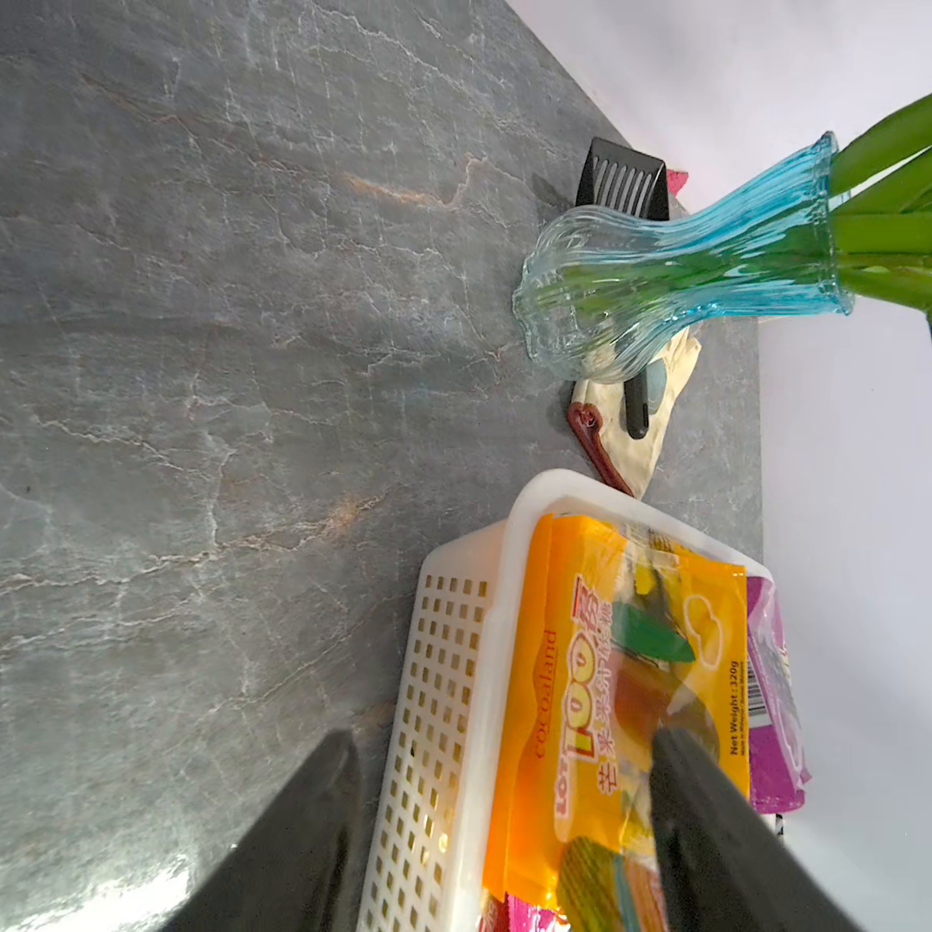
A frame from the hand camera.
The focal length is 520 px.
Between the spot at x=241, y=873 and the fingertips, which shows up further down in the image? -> the spot at x=241, y=873
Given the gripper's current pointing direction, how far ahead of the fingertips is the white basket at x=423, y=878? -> 2.1 in
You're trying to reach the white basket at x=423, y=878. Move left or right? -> left
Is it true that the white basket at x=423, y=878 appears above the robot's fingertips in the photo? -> no
